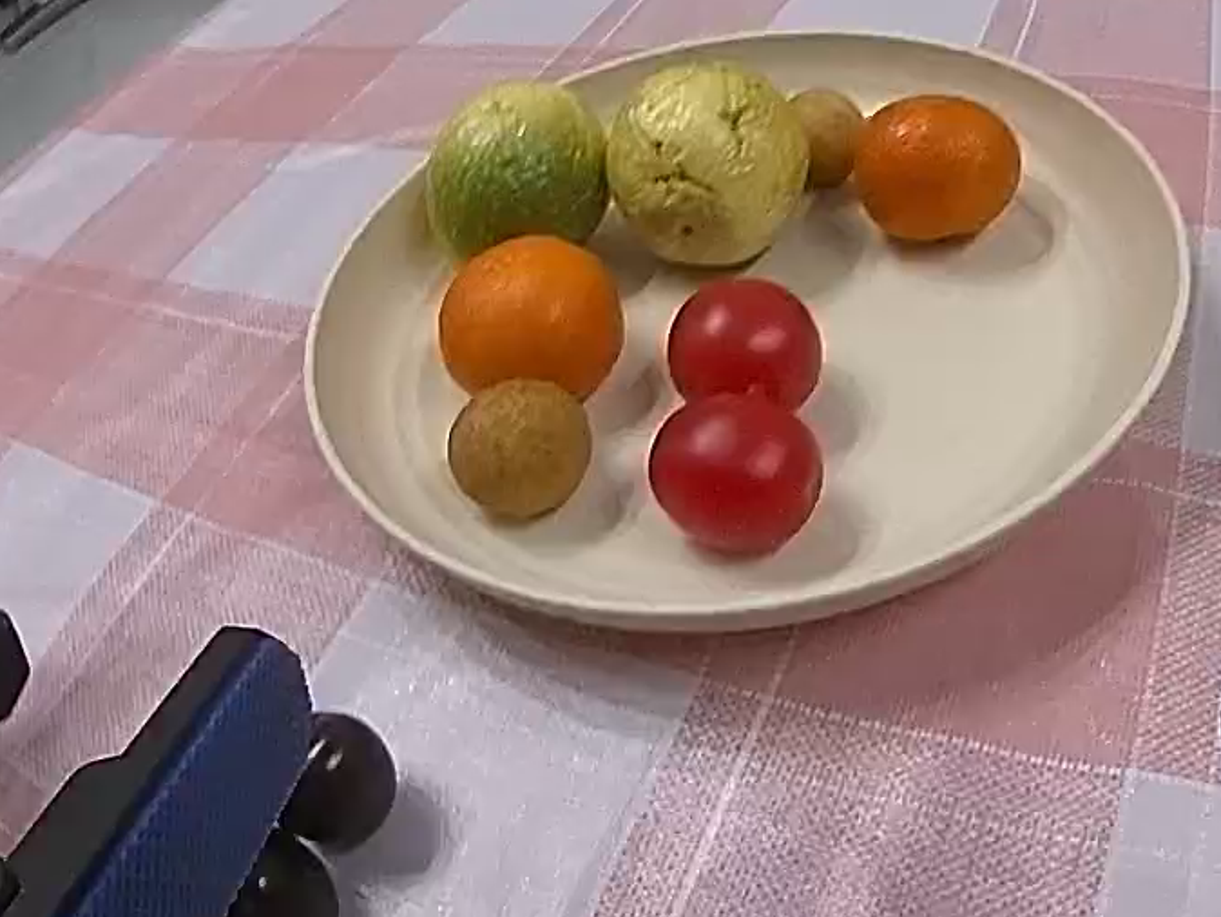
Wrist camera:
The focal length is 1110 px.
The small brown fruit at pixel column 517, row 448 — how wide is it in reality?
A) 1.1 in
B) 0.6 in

A

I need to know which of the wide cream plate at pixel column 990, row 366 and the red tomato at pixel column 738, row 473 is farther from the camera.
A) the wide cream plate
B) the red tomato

A

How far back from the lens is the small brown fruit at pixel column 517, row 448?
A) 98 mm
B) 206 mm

B

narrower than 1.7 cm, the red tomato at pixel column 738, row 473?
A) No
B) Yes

A

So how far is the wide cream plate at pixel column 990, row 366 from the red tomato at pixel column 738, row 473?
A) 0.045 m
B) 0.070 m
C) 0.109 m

B

